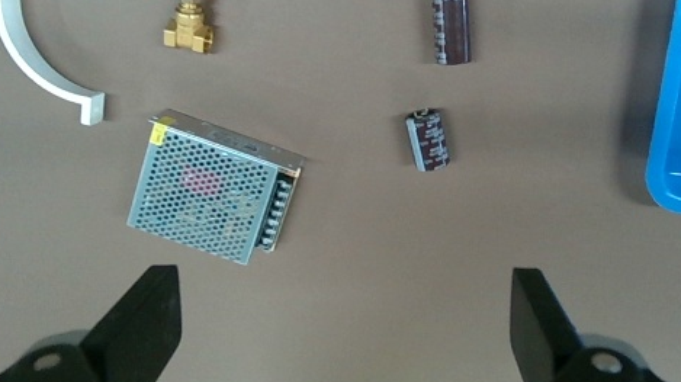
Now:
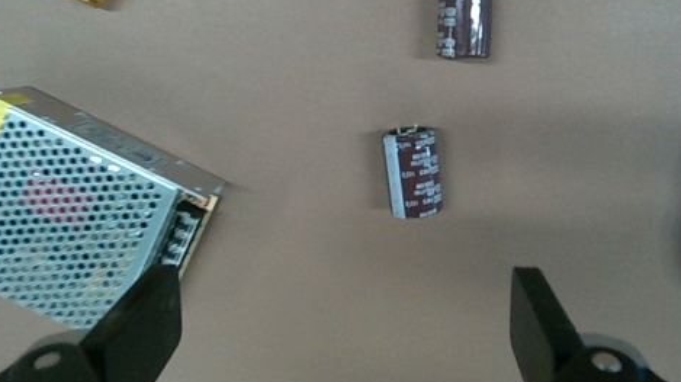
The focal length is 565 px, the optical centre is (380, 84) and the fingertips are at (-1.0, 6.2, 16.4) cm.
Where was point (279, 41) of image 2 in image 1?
[328, 61]
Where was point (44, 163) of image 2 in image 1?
[192, 159]
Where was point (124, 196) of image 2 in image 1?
[245, 175]
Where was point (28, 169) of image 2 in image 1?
[183, 164]
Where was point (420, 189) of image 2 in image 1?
[433, 152]
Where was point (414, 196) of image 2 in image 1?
[429, 157]
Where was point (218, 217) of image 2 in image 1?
[302, 180]
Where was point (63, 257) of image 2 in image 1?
[211, 216]
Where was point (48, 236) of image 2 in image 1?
[201, 204]
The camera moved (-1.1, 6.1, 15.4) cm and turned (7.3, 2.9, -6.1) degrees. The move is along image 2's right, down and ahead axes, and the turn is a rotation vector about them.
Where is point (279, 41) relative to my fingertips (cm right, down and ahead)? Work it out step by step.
In image 1: (328, 61)
Lens distortion: small
Without the rotation = (328, 61) rotated by (-7.3, -2.9, 6.1) degrees = (298, 126)
Shift in y = 126 - 41 = 85 px
Pixels from centre = 126 - 84 = 42 px
Depth = (focal length * move down - pixels from centre * move ahead) / shift = (565 * 6.1 - 42 * 15.4) / 85 = (3446.5 - 646.8) / 85 = 2799.7 / 85 = 32.9 cm
Right of the camera = (x - centre x) * depth / focal length = (279 - 380) * 32.9 / 565 = -5.9 cm
Down from the camera = (y - centre y) * depth / focal length = (41 - 84) * 32.9 / 565 = -2.5 cm
From the fingertips = (right, down, depth) - fingertips = (-5.9, -2.5, 32.9) - (-1.0, 6.2, 16.4) = (-4.9, -8.7, 16.5) cm
Between the fingers? no
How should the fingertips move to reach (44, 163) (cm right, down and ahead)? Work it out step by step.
In image 1: (192, 159)
Lens distortion: small
Without the rotation = (192, 159) rotated by (-7.3, -2.9, 6.1) degrees = (144, 213)
Shift in x = 144 - 44 = 100 px
Pixels from centre = 144 - 380 = -236 px
Depth = (focal length * move right - pixels from centre * move ahead) / shift = (565 * (-1.1) - (-236) * 15.4) / 100 = (-621.5 - (-3634.4)) / 100 = 3012.9 / 100 = 30.1 cm
Right of the camera ≈ -18.1 cm
Down from the camera ≈ 4.2 cm
From the fingertips = (right, down, depth) - fingertips = (-18.1, 4.2, 30.1) - (-1.0, 6.2, 16.4) = (-17.1, -2.0, 13.7) cm
Between the fingers? no
